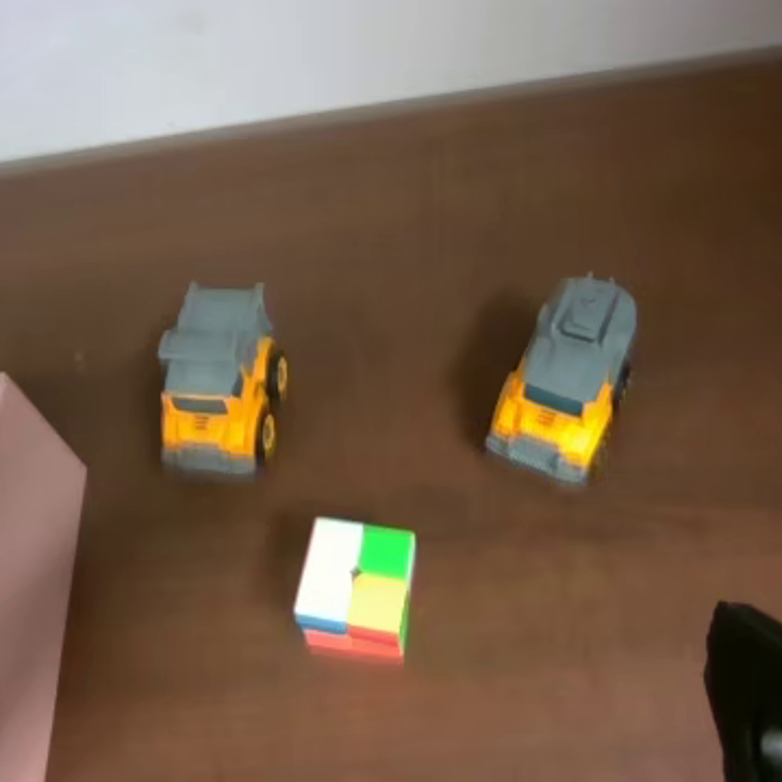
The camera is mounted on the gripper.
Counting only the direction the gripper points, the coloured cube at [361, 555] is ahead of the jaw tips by 20.2 cm.
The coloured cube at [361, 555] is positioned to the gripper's right.
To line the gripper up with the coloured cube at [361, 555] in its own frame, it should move 1.5 cm right and 14.1 cm down.
